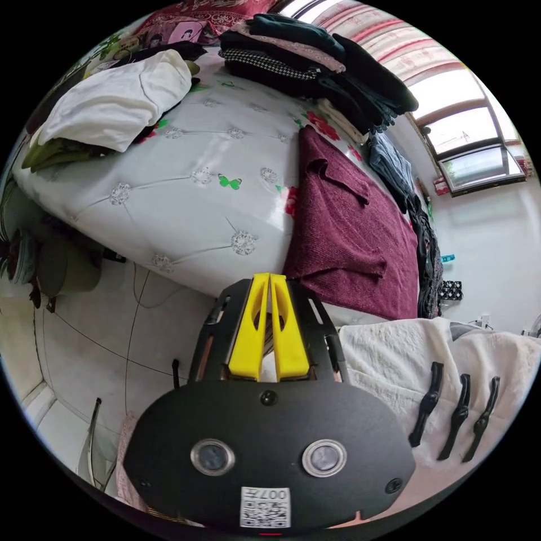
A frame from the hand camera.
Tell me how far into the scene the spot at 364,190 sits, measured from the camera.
approx. 44.4cm
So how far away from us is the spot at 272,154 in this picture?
approx. 32.1cm
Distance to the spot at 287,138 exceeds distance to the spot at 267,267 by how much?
approx. 7.3cm
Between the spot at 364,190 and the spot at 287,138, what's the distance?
approx. 30.4cm
